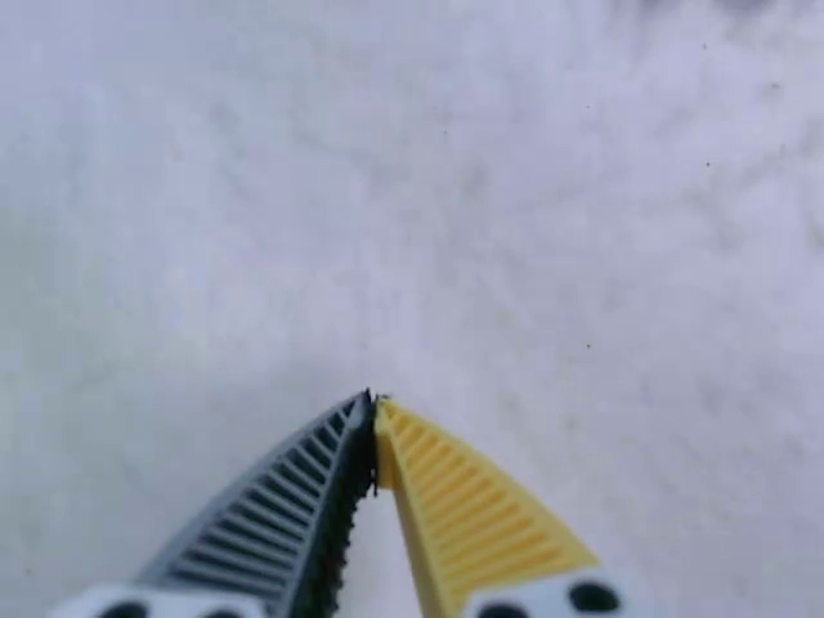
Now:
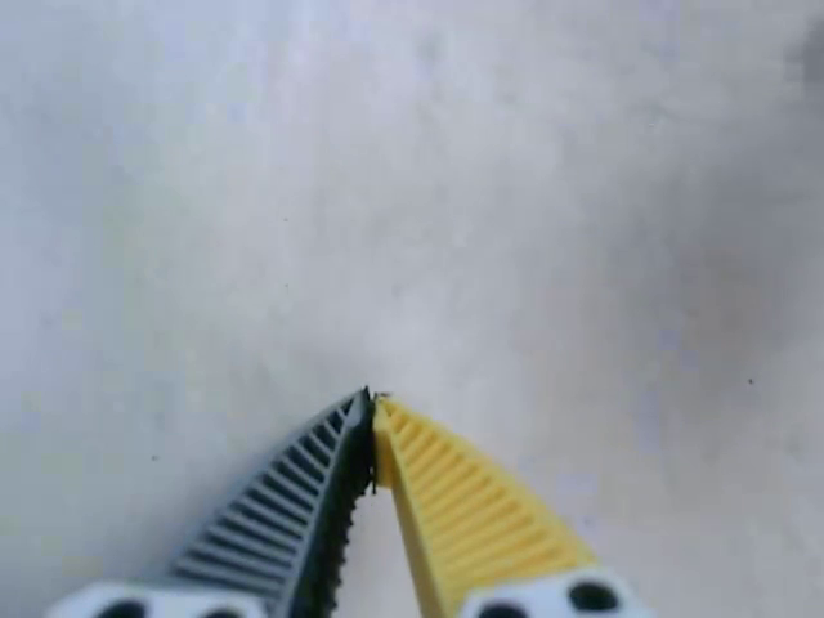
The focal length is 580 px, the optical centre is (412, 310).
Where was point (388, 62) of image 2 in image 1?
[188, 134]
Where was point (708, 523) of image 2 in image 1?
[574, 496]
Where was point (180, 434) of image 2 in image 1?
[52, 543]
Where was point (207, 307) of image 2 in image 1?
[55, 411]
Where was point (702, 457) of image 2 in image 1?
[555, 435]
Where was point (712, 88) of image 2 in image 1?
[493, 91]
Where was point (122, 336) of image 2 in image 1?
out of view
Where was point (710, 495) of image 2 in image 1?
[570, 469]
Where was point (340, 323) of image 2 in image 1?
[189, 394]
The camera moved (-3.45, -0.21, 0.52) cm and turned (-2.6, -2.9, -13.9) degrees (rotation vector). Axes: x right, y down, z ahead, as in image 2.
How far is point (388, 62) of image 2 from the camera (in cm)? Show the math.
In image 1: (188, 134)
Lens distortion: small
Without the rotation = (188, 134) rotated by (2.6, 2.9, 13.9) degrees = (269, 63)
Parallax in x = 269 - 388 = -119 px
Pixels from centre = 269 - 412 = -143 px
Depth = (focal length × move right - pixels from centre × move ahead) / parallax = (580 × (-3.45) - (-143) × 0.52) / (-119) = (-2001 - (-74.36)) / (-119) = -1926.64 / (-119) = 16.2 cm
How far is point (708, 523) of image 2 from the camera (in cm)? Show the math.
In image 1: (574, 496)
Lens distortion: small
Without the rotation = (574, 496) rotated by (2.6, 2.9, 13.9) degrees = (557, 507)
Parallax in x = 557 - 708 = -151 px
Pixels from centre = 557 - 412 = 145 px
Depth = (focal length × move right - pixels from centre × move ahead) / parallax = (580 × (-3.45) - 145 × 0.52) / (-151) = (-2001 - 75.4) / (-151) = -2076.4 / (-151) = 13.8 cm
